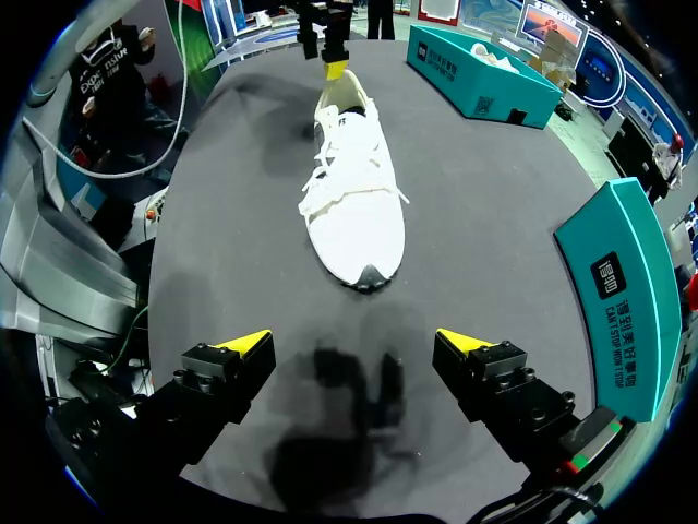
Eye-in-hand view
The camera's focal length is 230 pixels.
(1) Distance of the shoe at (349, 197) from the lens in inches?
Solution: 8.3 inches
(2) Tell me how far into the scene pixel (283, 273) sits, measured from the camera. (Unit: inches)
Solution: 9.9 inches
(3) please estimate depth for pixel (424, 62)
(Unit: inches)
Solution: 17.8 inches
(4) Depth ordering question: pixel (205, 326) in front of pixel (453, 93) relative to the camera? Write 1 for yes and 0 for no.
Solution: 1
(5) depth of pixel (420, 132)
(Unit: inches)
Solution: 14.3 inches
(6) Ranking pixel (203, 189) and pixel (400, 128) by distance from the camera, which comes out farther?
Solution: Pixel (400, 128)
